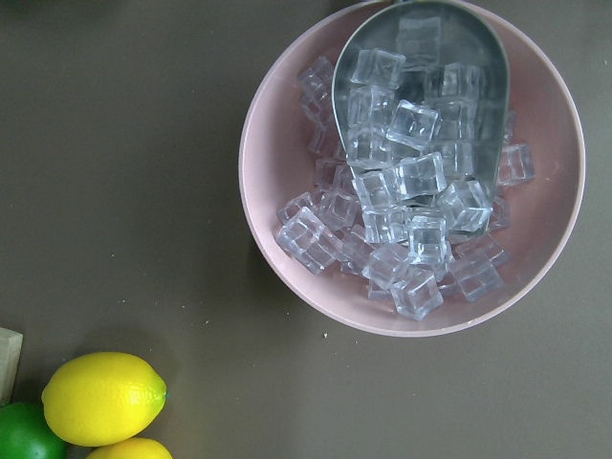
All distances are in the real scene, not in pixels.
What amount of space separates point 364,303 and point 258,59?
0.216 m

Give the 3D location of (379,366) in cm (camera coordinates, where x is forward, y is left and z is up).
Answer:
(35.7, -5.8, -11.2)

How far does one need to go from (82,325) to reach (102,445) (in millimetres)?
101

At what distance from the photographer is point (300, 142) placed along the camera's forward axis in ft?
1.089

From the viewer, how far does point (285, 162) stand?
12.62 inches

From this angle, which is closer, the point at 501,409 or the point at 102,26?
the point at 501,409

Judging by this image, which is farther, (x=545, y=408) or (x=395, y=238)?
(x=545, y=408)

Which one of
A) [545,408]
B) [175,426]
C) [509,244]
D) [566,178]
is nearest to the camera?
[566,178]

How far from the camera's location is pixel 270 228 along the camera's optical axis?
292 mm

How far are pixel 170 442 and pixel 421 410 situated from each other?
209 mm

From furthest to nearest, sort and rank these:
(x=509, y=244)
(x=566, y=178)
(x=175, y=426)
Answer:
(x=175, y=426) > (x=509, y=244) > (x=566, y=178)

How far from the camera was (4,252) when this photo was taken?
0.383 metres

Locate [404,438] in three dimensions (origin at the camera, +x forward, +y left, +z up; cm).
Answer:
(35.6, -7.9, -16.9)

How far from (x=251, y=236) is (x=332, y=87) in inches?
5.81

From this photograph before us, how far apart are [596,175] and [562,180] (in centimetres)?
10.6

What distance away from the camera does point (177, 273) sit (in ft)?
1.215

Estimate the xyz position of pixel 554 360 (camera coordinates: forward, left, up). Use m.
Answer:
(0.346, -0.194, -0.104)

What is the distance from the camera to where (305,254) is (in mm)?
297

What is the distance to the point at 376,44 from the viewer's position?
26.0 cm

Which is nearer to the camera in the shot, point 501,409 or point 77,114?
point 501,409

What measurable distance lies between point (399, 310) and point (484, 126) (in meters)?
0.124

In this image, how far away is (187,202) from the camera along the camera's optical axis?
1.212ft

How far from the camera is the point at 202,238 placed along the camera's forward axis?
0.368 meters
